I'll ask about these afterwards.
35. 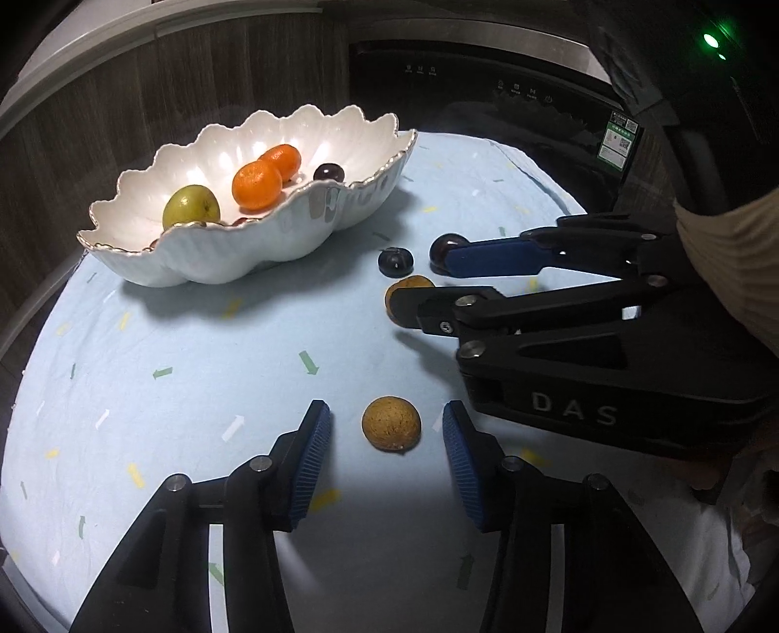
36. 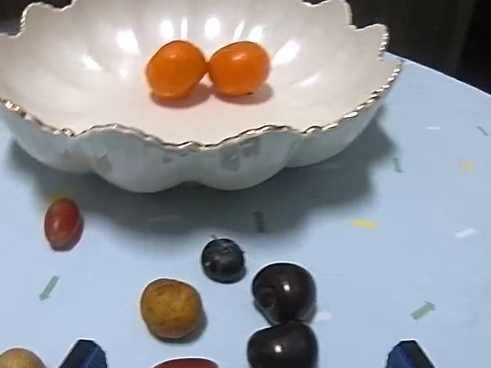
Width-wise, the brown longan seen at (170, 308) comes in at 2.6 cm.
